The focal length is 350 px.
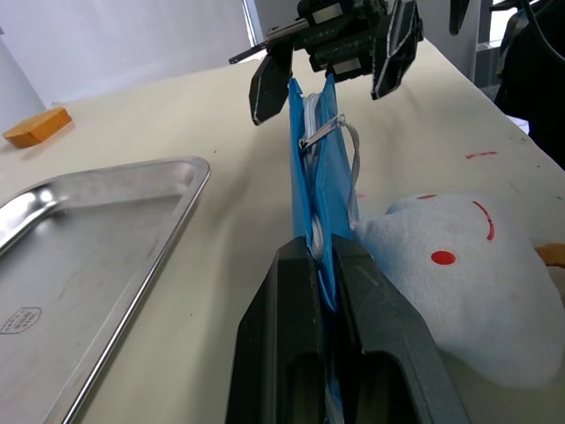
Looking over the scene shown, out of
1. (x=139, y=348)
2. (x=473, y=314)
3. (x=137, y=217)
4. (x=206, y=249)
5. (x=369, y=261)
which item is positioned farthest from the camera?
(x=137, y=217)

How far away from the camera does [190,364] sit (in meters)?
0.16

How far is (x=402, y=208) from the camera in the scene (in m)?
0.15

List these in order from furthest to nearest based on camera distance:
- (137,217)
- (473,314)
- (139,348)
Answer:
(137,217)
(139,348)
(473,314)

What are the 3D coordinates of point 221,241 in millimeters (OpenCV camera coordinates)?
(-41, 19, 228)

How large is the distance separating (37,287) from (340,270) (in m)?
0.26

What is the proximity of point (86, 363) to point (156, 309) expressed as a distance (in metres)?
0.04

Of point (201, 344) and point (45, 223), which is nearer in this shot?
point (201, 344)

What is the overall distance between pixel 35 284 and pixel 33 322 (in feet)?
0.15

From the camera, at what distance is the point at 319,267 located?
80 mm

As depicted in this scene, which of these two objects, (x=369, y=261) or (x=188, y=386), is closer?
(x=369, y=261)

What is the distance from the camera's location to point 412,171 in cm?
23.8

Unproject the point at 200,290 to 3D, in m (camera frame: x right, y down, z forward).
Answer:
(-0.047, 0.045, 0.197)

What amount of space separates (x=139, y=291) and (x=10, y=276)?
15.4 cm

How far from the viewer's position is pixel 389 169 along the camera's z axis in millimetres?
248

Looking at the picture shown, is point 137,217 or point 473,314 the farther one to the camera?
point 137,217

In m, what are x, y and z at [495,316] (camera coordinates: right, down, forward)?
(0.070, 0.034, 0.113)

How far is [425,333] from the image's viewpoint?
6.2cm

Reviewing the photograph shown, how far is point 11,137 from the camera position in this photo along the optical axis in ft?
1.83

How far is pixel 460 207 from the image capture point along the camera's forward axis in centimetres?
14.2

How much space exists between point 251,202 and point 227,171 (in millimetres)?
64

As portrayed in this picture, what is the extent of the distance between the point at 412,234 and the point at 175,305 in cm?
13.2

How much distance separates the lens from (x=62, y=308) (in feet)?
0.72
